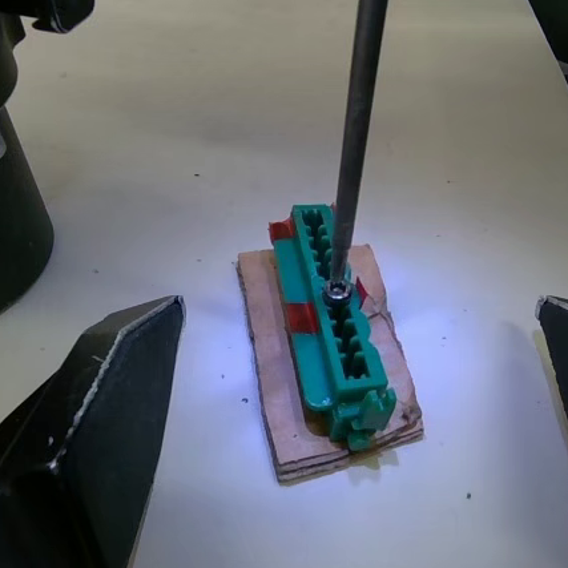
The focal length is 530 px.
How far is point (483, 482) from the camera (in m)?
0.091
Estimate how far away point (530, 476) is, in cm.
9.2
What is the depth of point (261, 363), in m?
0.098
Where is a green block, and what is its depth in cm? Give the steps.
Location: (338, 363)
Opposite edges: (292, 340), (365, 315)
Apparent span = √((365 − 292)² + (340 − 315)²) = 77 px
True span ≈ 1.3 cm
Depth = focal length × true span ÷ apparent span = 530 × 1.3 ÷ 77 = 8.9 cm
